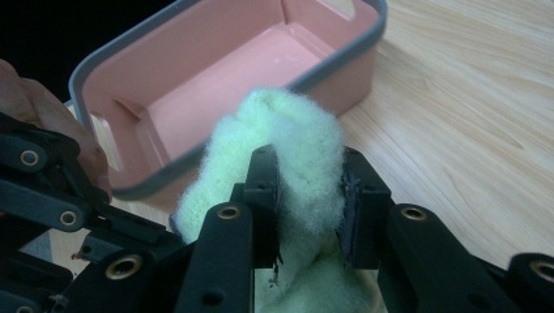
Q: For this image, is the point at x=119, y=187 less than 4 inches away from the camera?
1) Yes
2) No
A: 2) No
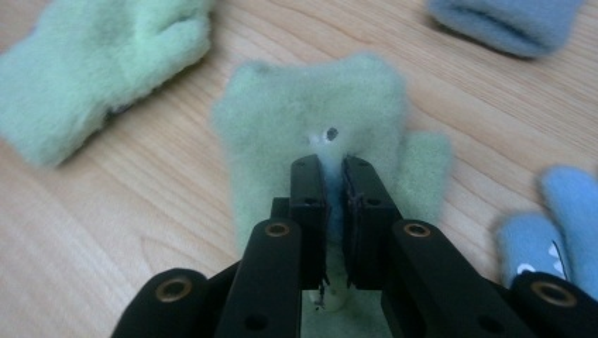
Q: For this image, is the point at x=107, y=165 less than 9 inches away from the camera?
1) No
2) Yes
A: 2) Yes
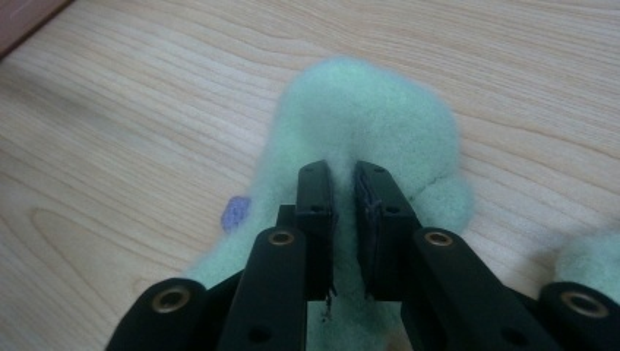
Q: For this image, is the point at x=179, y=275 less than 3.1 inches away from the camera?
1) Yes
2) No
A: 2) No
